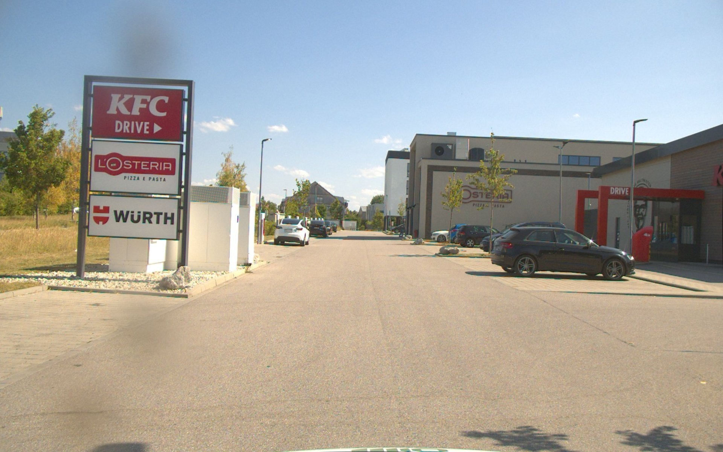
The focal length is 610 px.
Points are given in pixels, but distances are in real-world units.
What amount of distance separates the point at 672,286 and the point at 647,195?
15450mm

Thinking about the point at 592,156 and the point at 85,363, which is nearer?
the point at 85,363

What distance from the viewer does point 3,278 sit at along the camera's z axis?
1305 cm

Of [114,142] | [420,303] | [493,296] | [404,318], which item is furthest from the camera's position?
[114,142]

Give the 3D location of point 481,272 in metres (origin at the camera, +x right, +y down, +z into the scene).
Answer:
(3.44, 1.45, 18.35)

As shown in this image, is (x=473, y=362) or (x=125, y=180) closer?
(x=473, y=362)

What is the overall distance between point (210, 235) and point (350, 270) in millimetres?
4551

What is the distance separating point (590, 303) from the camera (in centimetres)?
1181

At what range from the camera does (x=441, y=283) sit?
588 inches

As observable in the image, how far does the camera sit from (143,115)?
44.3ft

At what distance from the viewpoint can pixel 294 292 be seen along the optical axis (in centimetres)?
1323

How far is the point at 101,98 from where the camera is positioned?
13.5m

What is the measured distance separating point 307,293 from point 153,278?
3.88m

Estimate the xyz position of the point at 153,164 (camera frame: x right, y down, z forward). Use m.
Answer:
(-4.74, -1.22, 13.50)

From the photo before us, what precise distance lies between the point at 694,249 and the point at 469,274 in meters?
18.4

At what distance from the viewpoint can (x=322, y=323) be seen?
361 inches

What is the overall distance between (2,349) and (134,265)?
8.18 m

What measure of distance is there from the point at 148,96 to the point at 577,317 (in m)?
9.94

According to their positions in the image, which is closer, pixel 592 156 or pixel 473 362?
pixel 473 362

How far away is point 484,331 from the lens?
8.71 metres

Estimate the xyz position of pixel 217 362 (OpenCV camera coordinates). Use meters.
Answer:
(-1.64, 1.46, 6.64)

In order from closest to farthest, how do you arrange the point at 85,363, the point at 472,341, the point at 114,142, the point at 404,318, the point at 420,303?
the point at 85,363 < the point at 472,341 < the point at 404,318 < the point at 420,303 < the point at 114,142

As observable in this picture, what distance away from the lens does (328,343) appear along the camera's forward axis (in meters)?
7.80
